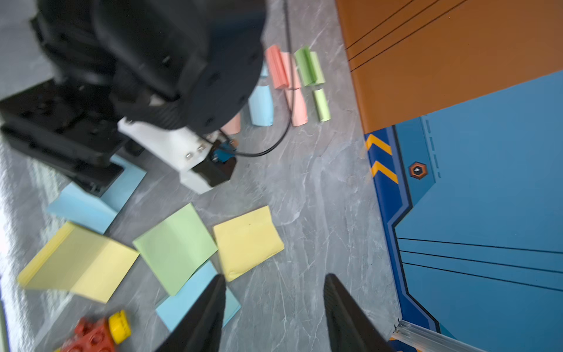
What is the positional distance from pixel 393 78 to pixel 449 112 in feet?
0.552

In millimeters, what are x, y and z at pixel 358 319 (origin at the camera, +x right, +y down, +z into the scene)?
(28, 46, 66)

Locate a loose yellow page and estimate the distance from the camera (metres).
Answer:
(248, 240), 0.321 metres

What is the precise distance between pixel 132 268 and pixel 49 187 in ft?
0.392

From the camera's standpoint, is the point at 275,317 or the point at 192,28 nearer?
the point at 192,28

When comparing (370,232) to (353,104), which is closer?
(370,232)

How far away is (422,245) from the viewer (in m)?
0.569

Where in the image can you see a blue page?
[188, 298]

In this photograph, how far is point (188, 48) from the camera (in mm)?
72

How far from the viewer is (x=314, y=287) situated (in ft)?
1.331

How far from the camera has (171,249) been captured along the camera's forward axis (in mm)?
253

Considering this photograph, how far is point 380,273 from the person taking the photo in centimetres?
55.9

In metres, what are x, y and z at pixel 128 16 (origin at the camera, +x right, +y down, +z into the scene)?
(-0.058, -0.057, 0.078)

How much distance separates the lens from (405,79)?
545 millimetres

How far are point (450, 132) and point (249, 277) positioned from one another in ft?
1.847

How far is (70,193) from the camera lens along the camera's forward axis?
0.207m

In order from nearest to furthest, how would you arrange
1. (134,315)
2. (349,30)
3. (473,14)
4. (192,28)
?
(192,28)
(134,315)
(473,14)
(349,30)

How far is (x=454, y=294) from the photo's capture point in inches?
20.84

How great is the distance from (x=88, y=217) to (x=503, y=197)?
739 millimetres
